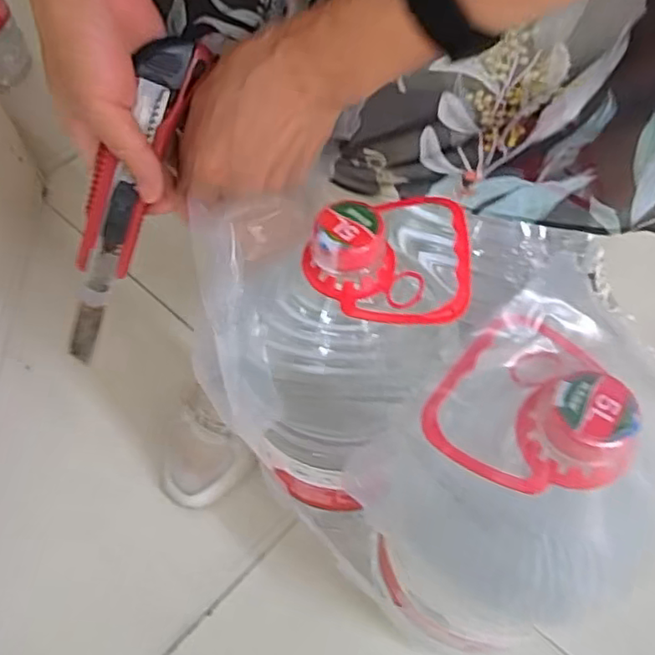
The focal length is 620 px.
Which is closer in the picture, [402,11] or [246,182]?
[402,11]

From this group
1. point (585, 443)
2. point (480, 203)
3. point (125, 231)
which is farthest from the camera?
point (480, 203)

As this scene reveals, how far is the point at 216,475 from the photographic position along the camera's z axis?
1.917ft

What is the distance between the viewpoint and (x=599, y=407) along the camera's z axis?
27.7 centimetres

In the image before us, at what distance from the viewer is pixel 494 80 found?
38.5 centimetres

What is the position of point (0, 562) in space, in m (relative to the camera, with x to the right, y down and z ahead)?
(-0.332, 0.239, 0.604)

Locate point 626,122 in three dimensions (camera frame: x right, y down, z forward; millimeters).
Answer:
(174, -119, 376)

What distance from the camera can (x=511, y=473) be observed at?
29.2cm

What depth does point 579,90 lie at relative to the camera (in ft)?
1.171

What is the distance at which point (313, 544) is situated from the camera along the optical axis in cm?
58.5

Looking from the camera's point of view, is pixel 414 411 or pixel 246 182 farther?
pixel 414 411

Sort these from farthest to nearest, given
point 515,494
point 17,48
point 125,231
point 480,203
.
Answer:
point 17,48 → point 480,203 → point 125,231 → point 515,494

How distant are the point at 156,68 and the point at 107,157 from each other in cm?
5.8

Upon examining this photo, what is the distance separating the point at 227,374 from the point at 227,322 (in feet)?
0.111

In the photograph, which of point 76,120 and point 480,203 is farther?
point 480,203

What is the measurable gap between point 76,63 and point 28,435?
481 mm

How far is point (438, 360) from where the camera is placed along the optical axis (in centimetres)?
41.8

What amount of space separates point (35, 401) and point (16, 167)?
0.984 ft

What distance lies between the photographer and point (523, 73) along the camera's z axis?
0.383 meters

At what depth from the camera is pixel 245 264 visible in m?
0.392

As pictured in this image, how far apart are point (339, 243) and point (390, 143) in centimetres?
11.6

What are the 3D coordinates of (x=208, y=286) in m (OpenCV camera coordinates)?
(-0.075, -0.025, 0.387)

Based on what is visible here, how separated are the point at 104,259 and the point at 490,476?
10.55 inches
